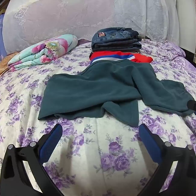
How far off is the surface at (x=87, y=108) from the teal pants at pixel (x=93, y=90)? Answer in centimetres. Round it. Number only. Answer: 5
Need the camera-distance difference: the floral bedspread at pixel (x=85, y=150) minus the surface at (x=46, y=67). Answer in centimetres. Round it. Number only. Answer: -22
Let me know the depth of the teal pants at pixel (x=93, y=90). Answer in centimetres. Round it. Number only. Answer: 20
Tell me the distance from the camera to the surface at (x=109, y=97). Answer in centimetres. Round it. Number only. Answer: 18
